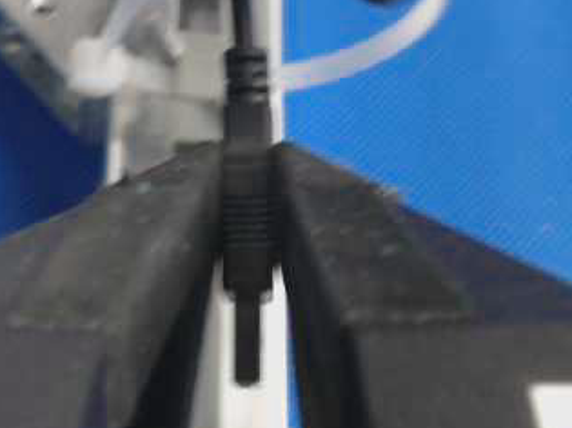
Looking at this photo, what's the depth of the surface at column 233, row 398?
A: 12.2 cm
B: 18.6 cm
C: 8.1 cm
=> B
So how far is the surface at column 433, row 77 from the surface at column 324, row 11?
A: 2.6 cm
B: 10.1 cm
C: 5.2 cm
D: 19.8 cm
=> A
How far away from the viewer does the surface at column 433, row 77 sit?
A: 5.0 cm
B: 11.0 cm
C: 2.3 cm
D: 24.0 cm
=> D
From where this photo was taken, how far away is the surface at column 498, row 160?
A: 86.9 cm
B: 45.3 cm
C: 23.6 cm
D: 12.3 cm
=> C
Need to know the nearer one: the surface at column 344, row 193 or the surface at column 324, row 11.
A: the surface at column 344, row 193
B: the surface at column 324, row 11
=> A
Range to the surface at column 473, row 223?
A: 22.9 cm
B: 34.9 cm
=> A
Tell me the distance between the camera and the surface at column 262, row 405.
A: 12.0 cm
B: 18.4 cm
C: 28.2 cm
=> B
